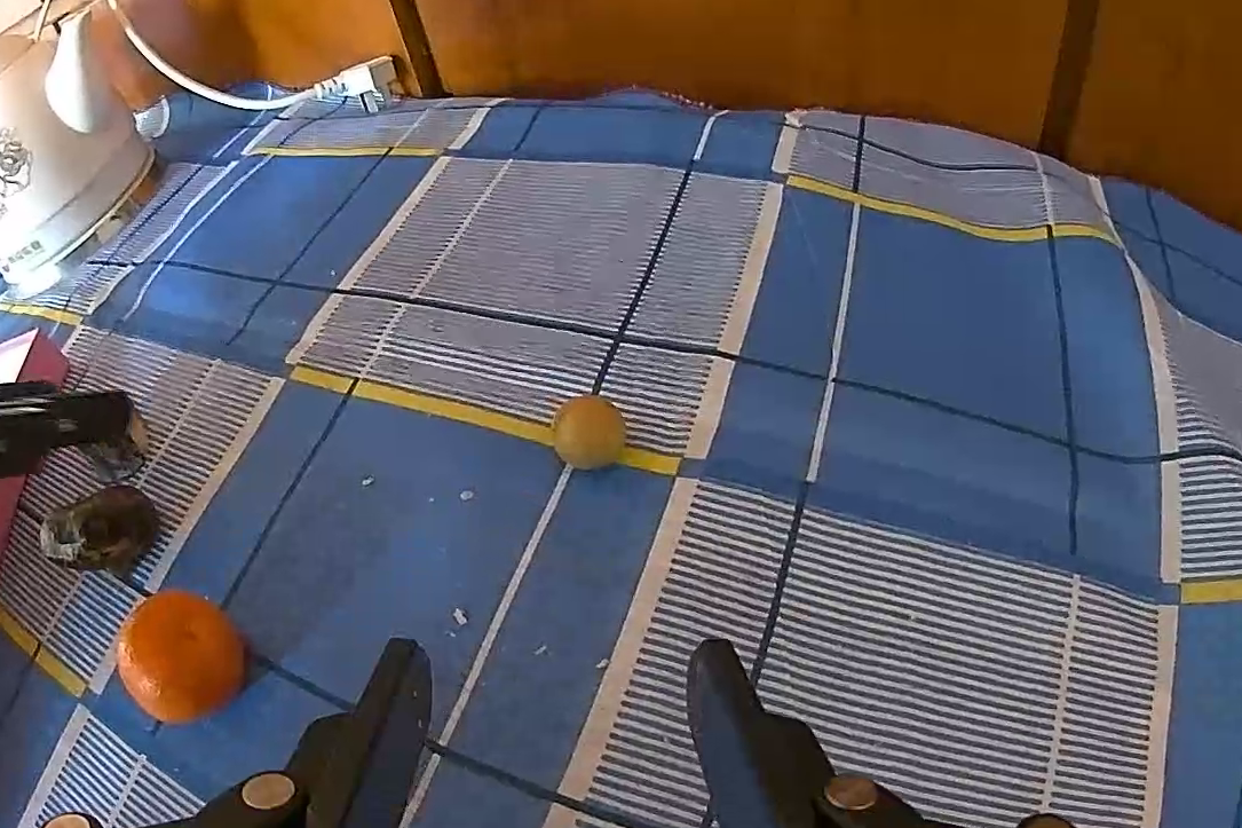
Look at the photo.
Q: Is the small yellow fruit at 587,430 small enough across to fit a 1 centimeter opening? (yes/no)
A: no
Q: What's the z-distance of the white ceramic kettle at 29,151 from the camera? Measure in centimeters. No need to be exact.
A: about 32 centimeters
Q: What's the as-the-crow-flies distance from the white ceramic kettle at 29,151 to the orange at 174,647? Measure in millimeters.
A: about 362 millimeters
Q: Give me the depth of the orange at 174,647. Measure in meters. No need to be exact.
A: about 0.18 meters
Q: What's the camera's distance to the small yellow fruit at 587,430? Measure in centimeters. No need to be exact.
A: about 22 centimeters
